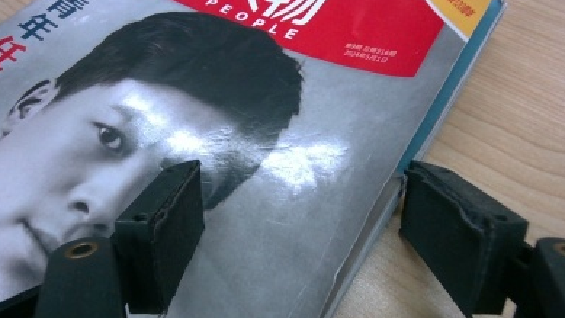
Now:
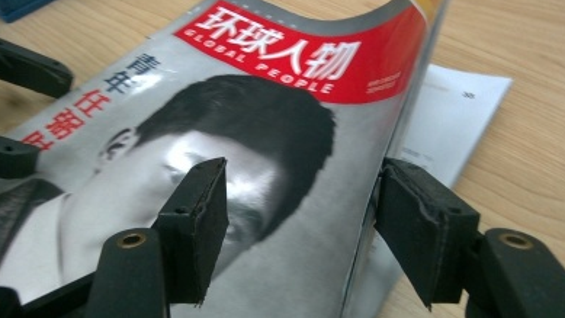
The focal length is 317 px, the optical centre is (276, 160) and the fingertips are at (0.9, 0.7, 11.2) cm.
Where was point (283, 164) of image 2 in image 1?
[237, 118]
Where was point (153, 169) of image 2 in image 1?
[77, 127]
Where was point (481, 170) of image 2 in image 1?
[478, 121]
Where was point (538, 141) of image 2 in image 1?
[547, 86]
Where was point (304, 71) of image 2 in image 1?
[261, 9]
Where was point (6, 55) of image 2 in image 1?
out of view
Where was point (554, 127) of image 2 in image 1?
out of view
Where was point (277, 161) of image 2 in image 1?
[230, 114]
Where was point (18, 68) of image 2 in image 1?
out of view
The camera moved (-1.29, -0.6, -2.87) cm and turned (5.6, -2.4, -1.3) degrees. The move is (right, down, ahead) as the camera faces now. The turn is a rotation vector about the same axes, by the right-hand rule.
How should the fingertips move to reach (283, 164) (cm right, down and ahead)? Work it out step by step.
Match in image 1: (237, 118)
Lens distortion: small
Without the rotation = (237, 118) rotated by (-5.6, 2.4, 1.3) degrees = (251, 149)
Parallax in x = 251 - 283 = -32 px
Pixels from centre = 251 - 276 = -25 px
Depth = (focal length × move right - pixels from centre × move ahead) / parallax = (317 × (-1.29) - (-25) × (-2.87)) / (-32) = (-408.93 - 71.75) / (-32) = -480.68 / (-32) = 15.0 cm
Right of the camera = (x - centre x) × depth / focal length = (283 - 276) × 15.0 / 317 = 0.3 cm
Down from the camera = (y - centre y) × depth / focal length = (164 - 160) × 15.0 / 317 = 0.2 cm
From the fingertips = (right, down, depth) - fingertips = (0.3, 0.2, 15.0) - (0.9, 0.7, 11.2) = (-0.6, -0.5, 3.8) cm
If I closed now, would that point be between the fingertips? no
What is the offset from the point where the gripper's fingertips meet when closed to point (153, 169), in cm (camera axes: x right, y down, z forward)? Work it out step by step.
Match in image 1: (77, 127)
Lens distortion: small
Without the rotation = (77, 127) rotated by (-5.6, 2.4, 1.3) degrees = (97, 154)
Parallax in x = 97 - 153 = -56 px
Pixels from centre = 97 - 276 = -179 px
Depth = (focal length × move right - pixels from centre × move ahead) / parallax = (317 × (-1.29) - (-179) × (-2.87)) / (-56) = (-408.93 - 513.73) / (-56) = -922.66 / (-56) = 16.5 cm
Right of the camera = (x - centre x) × depth / focal length = (153 - 276) × 16.5 / 317 = -6.4 cm
Down from the camera = (y - centre y) × depth / focal length = (169 - 160) × 16.5 / 317 = 0.5 cm
From the fingertips = (right, down, depth) - fingertips = (-6.4, 0.5, 16.5) - (0.9, 0.7, 11.2) = (-7.3, -0.2, 5.3) cm
If I closed now, would that point be between the fingertips? no
